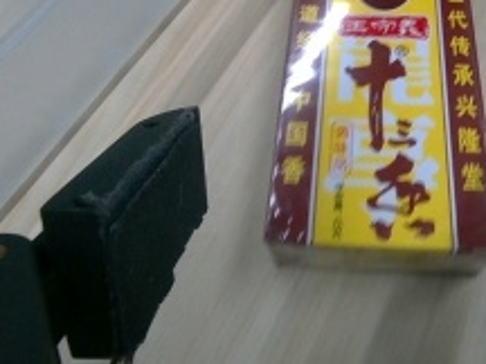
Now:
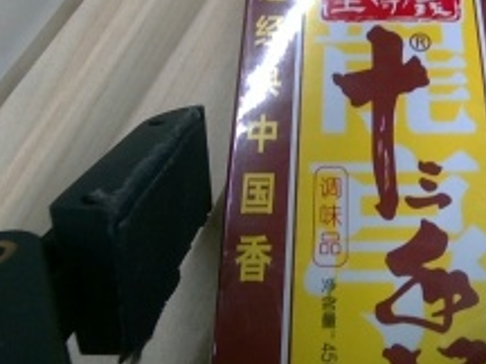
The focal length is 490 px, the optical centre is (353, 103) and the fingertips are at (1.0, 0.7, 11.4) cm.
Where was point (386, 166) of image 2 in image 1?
[377, 121]
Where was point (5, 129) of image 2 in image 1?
[117, 102]
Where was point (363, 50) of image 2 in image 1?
[365, 54]
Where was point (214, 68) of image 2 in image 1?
[262, 69]
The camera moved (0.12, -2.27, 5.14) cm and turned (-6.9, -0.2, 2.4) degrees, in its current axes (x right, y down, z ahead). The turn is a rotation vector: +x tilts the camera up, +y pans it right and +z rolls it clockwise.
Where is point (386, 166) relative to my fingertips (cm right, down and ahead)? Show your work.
Same point in image 1: (377, 121)
Lens distortion: small
Corrected for the turn = (377, 121) rotated by (6.9, 0.2, -2.4) degrees = (378, 61)
Disparity in y = 61 - 166 = -105 px
Pixels from centre = 61 - 103 = -42 px
Depth = (focal length * move down - pixels from centre * move ahead) / disparity = (490 * (-2.27) - (-42) * 5.14) / (-105) = (-1112.3 - (-215.88)) / (-105) = -896.42 / (-105) = 8.5 cm
Right of the camera = (x - centre x) * depth / focal length = (386 - 353) * 8.5 / 490 = 0.6 cm
Down from the camera = (y - centre y) * depth / focal length = (166 - 103) * 8.5 / 490 = 1.1 cm
Offset = (right, down, depth) - fingertips = (0.6, 1.1, 8.5) - (1.0, 0.7, 11.4) = (-0.4, 0.4, -2.9) cm
Between the fingers? maybe
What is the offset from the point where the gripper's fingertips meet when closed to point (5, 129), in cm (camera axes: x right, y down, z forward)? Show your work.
Same point in image 1: (117, 102)
Lens distortion: small
Corrected for the turn = (117, 102) rotated by (6.9, 0.2, -2.4) degrees = (117, 53)
Disparity in x = 117 - 5 = 112 px
Pixels from centre = 117 - 353 = -236 px
Depth = (focal length * move right - pixels from centre * move ahead) / disparity = (490 * 0.12 - (-236) * 5.14) / 112 = (58.8 - (-1213.04)) / 112 = 1271.84 / 112 = 11.4 cm
Right of the camera = (x - centre x) * depth / focal length = (5 - 353) * 11.4 / 490 = -8.1 cm
Down from the camera = (y - centre y) * depth / focal length = (129 - 103) * 11.4 / 490 = 0.6 cm
Offset = (right, down, depth) - fingertips = (-8.1, 0.6, 11.4) - (1.0, 0.7, 11.4) = (-9.1, -0.1, 0.0) cm
Between the fingers? no
